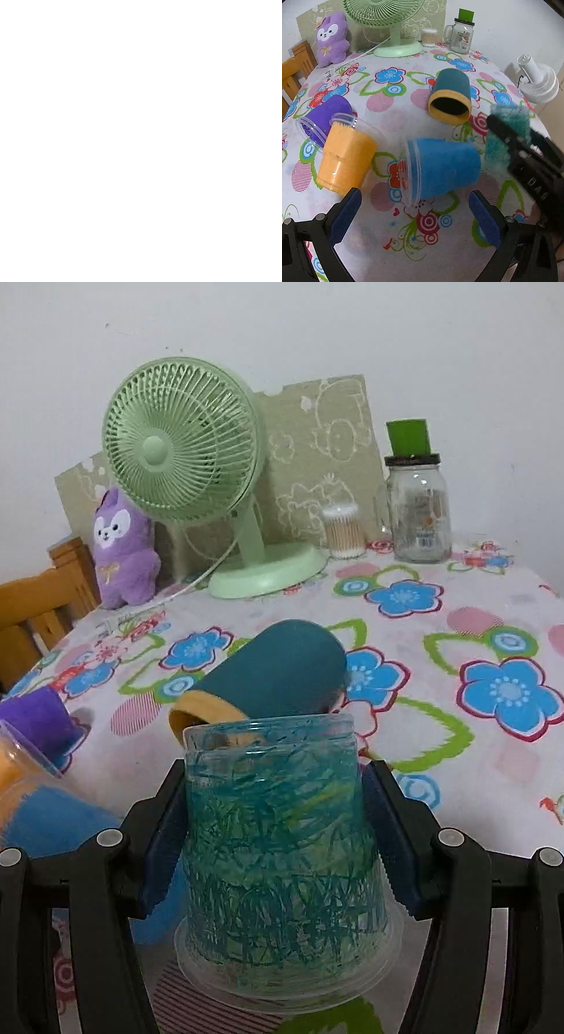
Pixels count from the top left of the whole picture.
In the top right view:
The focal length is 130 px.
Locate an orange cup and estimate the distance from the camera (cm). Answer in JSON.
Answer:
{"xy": [346, 158], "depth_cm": 11.9}

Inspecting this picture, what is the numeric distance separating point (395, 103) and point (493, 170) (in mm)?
202

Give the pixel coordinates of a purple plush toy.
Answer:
(333,41)

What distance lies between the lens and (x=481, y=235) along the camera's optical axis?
131 mm

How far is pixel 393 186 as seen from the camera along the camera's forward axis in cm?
16.0

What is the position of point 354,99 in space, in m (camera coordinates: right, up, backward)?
(-0.140, 0.090, -0.242)

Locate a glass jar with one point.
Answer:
(460, 36)

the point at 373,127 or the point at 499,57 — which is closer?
the point at 373,127

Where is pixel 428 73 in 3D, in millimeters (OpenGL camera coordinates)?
(15, 167, -302)

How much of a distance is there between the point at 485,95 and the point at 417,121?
0.184m

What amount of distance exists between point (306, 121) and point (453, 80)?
230 millimetres

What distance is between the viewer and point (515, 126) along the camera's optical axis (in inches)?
5.10

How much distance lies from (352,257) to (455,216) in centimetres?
14.7

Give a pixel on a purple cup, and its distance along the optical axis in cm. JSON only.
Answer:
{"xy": [328, 119], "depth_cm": 14.7}

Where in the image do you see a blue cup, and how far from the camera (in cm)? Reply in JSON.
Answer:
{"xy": [443, 169], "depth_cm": 11.5}

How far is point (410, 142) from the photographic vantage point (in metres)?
0.124

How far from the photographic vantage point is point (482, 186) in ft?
0.551

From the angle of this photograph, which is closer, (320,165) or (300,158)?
(320,165)

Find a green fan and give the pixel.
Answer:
[391,26]

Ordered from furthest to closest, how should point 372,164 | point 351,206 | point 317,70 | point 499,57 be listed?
point 499,57, point 317,70, point 372,164, point 351,206

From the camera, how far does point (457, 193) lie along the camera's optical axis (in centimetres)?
16.1

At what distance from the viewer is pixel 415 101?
0.243 metres

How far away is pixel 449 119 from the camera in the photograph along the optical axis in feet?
0.712
